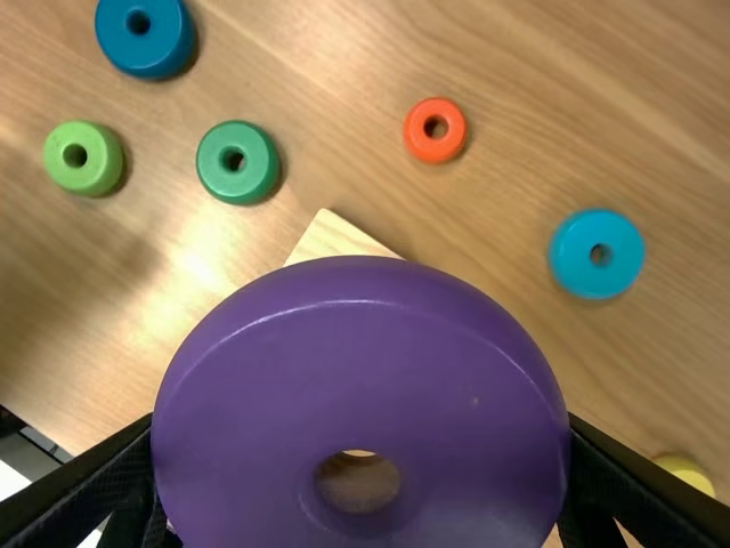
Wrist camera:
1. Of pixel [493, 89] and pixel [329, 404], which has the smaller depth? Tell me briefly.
I'd say pixel [329, 404].
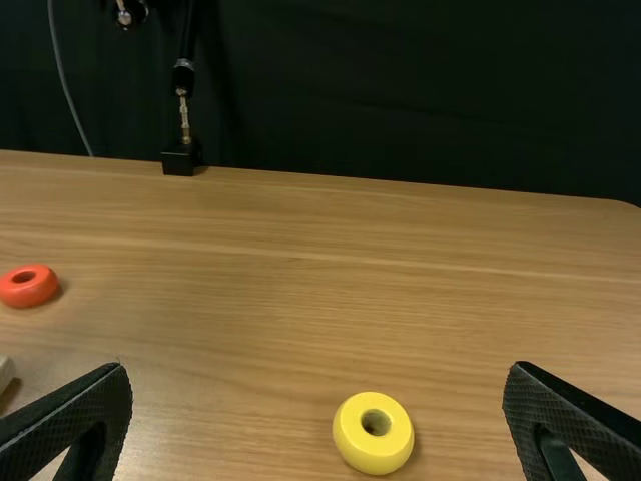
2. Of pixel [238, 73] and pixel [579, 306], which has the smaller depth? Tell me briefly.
I'd say pixel [579, 306].
